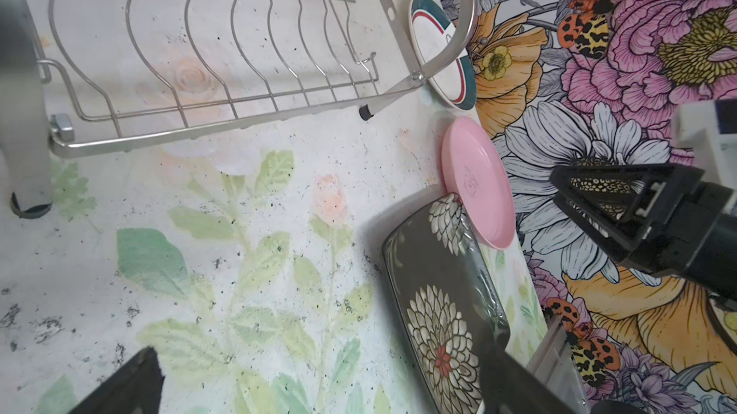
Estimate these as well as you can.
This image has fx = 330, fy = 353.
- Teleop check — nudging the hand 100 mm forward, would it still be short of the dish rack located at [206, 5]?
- Yep.
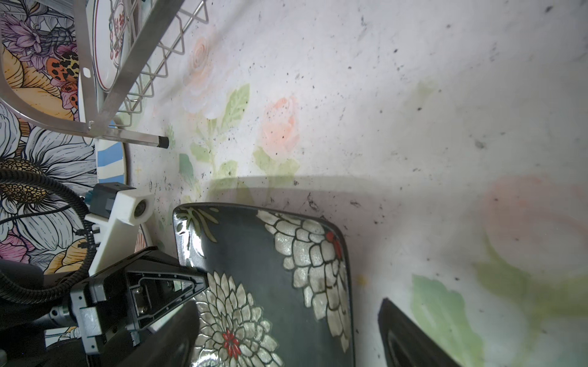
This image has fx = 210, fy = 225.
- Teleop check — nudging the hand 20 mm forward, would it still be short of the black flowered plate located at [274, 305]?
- Yep.
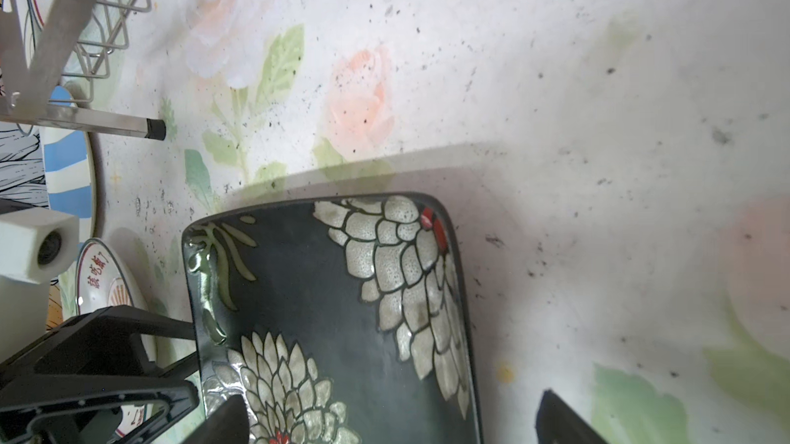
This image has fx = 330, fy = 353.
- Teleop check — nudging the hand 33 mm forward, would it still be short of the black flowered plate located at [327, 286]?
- Yep.
